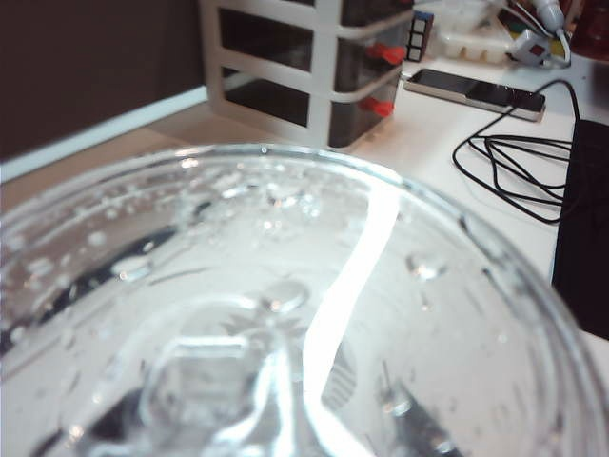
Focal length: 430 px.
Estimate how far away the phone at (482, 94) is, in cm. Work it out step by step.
Real span ≈ 16.1 cm
Edges: (410, 77), (543, 109)
Span in pixels = √((543 − 410)² + (109 − 77)²) = 137 px
Depth = focal length × real span ÷ span in pixels = 430 × 16.1 ÷ 137 = 50.5 cm
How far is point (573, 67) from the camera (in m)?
0.691
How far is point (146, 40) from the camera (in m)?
0.361
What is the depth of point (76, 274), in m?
0.245
